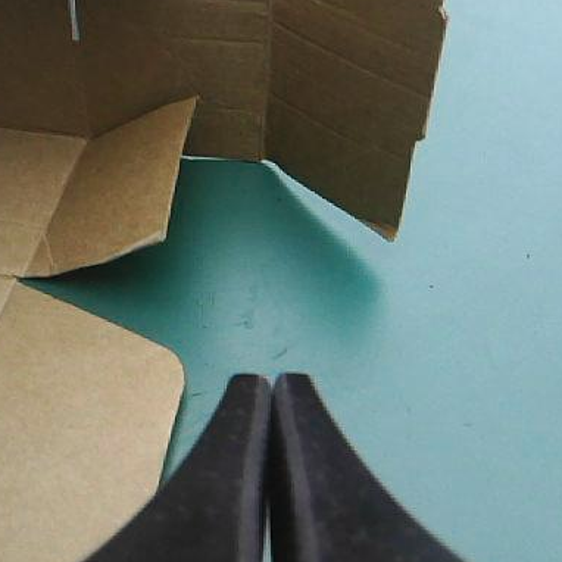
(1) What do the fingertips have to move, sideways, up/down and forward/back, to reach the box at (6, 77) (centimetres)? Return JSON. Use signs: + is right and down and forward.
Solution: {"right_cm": -13.8, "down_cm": -1.4, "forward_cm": 29.1}
